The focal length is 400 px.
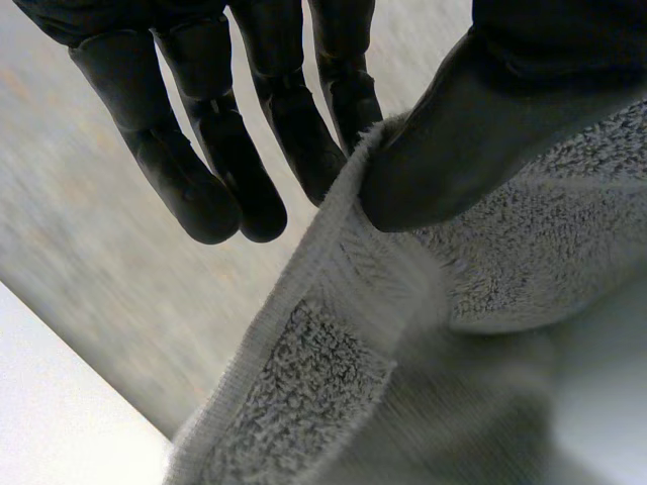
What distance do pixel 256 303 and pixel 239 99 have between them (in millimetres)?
349

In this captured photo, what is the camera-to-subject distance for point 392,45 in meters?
0.71

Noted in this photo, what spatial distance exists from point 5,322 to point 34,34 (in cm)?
43.5

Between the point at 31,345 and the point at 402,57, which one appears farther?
the point at 402,57

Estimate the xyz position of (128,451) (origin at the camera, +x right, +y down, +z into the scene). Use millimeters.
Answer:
(-288, 303, 579)

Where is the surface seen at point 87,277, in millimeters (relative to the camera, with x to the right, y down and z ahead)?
(-381, 51, 634)

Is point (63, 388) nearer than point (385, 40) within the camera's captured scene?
Yes

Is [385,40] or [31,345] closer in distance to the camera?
[31,345]

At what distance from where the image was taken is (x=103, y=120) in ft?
2.05

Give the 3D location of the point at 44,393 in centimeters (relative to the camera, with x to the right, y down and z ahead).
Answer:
(-38.8, 20.6, 54.6)

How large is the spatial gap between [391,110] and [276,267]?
0.35m

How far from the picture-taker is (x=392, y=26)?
0.71m

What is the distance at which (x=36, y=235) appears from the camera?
615 mm

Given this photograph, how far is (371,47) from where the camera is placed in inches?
27.80

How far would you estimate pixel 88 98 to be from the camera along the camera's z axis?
61.7 centimetres

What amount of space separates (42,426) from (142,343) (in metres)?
0.17

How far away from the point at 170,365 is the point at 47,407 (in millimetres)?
177

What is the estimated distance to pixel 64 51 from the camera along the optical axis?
0.61m

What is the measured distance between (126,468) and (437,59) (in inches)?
33.18

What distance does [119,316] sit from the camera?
64.7cm

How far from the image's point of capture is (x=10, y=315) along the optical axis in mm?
589
